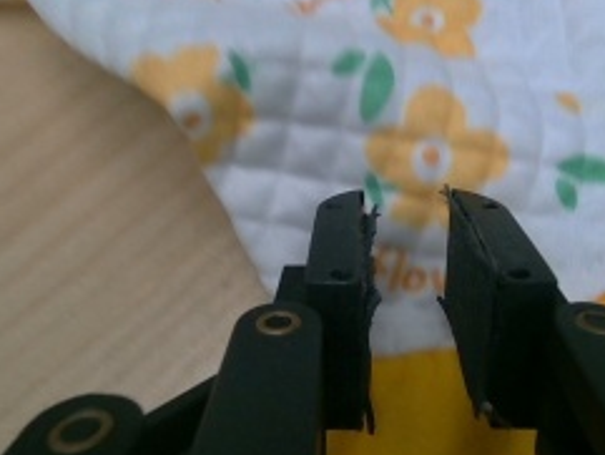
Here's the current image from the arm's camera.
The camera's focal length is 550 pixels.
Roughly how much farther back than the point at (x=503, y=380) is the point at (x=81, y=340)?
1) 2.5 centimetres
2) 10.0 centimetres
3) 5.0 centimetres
3) 5.0 centimetres
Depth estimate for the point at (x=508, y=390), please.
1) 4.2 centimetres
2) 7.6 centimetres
2) 7.6 centimetres
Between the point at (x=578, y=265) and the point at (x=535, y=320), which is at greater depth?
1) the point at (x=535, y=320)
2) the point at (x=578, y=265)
2) the point at (x=578, y=265)
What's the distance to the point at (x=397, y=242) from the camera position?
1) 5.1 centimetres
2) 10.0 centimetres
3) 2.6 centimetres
2) 10.0 centimetres
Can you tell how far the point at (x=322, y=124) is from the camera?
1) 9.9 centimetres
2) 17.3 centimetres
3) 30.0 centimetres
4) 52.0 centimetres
1) 9.9 centimetres
